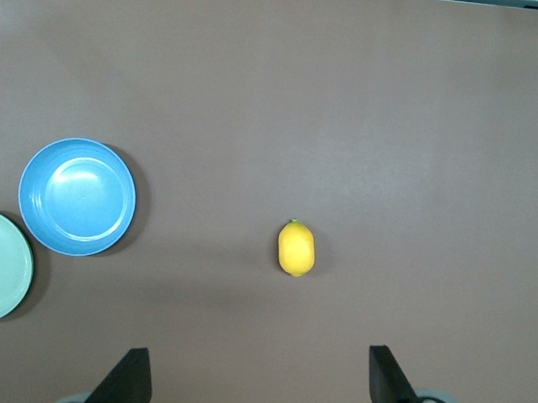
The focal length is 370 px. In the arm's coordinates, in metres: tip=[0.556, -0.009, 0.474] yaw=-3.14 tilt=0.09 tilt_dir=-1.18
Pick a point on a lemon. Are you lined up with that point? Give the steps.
Lemon: pixel (296, 247)
Where the gripper would land: (285, 245)
Gap right in the image ~ 0.018 m
Gap up in the image ~ -0.002 m
Image right, in the arm's axes = (cos(yaw), sin(yaw)) = (cos(-3.14), sin(-3.14)) = (-1.000, -0.002)
Image up, in the arm's axes = (-sin(yaw), cos(yaw)) = (0.002, -1.000)
Move = gap right * image right + gap up * image up = 0.018 * (-1.000, -0.002) + (-0.002) * (0.002, -1.000) = (-0.018, 0.002) m
Target = tip + move = (0.556, -0.009) + (-0.018, 0.002) = (0.538, -0.007) m
Distance to move = sqrt((-0.018)**2 + 0.002**2) = 0.018 m
Lined up (within 0.02 m)? 0.018 < 0.02, so yes
